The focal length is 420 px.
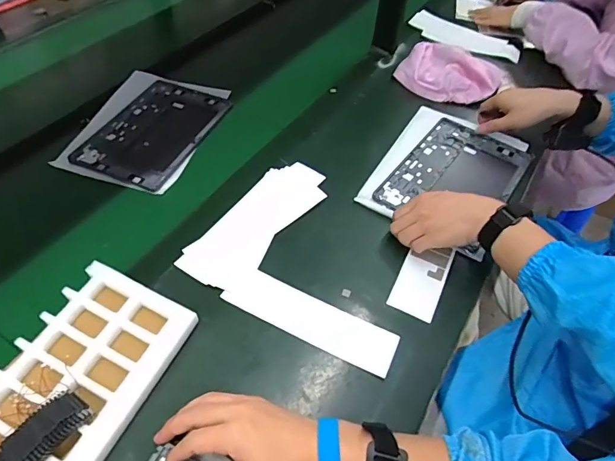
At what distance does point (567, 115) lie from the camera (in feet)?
2.222

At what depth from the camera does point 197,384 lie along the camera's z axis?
453 mm

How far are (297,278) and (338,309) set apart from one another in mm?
65

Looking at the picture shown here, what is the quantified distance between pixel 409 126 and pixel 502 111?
0.148 m

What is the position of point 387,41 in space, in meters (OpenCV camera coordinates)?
(0.159, -0.381, 0.859)

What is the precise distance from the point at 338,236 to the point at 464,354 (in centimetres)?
27.4

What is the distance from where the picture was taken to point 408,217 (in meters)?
0.562

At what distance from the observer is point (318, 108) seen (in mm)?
775

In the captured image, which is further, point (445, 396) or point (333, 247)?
point (445, 396)

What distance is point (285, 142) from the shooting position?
27.91 inches

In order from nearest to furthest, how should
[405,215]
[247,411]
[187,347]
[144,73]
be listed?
[247,411], [187,347], [405,215], [144,73]

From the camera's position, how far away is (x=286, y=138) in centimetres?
71.4

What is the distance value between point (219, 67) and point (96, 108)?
404 mm

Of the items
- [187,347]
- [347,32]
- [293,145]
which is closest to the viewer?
[187,347]

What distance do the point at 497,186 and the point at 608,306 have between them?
0.310 metres

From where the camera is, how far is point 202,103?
76.5 centimetres

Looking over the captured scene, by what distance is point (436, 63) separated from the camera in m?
0.860

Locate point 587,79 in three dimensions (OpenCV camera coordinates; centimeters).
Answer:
(52.2, -28.3, 81.3)

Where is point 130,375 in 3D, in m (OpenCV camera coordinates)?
(-0.185, 0.151, 0.436)

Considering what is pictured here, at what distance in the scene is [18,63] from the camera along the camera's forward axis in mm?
865

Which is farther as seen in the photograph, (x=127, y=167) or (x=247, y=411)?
(x=127, y=167)

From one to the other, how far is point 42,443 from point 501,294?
2.494ft

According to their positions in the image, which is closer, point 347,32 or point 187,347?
point 187,347
